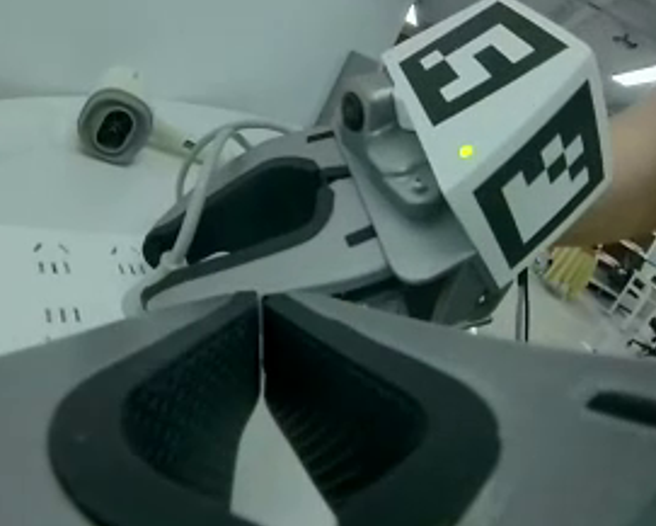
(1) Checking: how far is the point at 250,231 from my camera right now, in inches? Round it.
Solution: roughly 8in
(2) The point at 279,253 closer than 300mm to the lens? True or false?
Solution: true
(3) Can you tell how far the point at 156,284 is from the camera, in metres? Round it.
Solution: roughly 0.15m
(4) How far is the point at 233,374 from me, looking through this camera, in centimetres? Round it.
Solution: roughly 11cm
